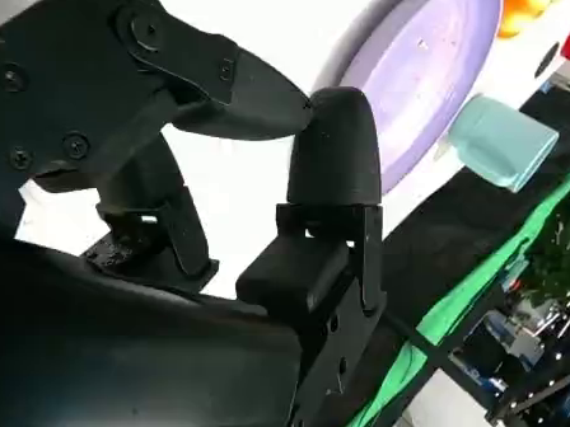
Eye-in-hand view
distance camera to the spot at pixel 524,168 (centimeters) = 50
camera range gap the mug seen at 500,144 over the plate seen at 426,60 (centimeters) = 13
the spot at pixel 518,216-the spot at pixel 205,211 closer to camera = spot at pixel 205,211
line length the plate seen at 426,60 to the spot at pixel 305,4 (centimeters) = 18
